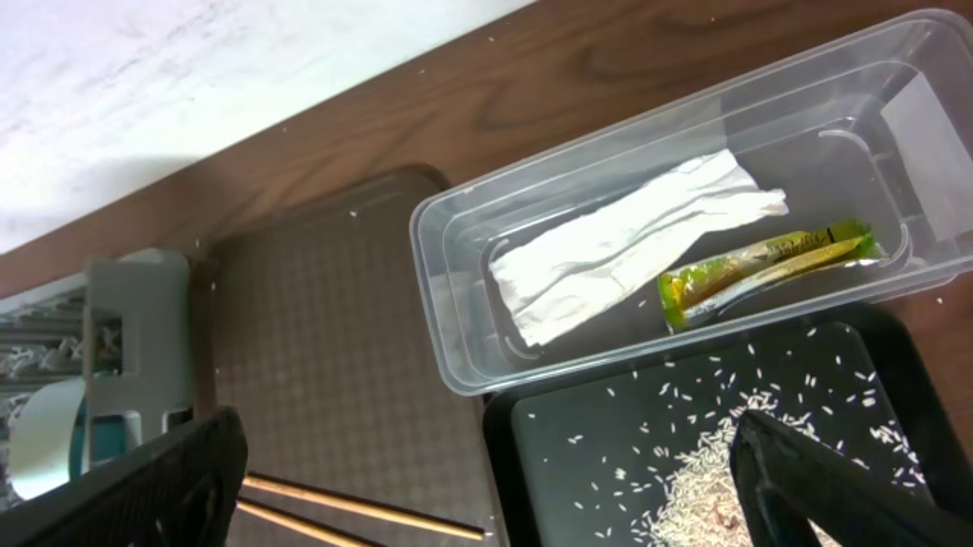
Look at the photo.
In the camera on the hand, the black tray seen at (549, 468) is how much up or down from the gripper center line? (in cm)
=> Down: 22.0 cm
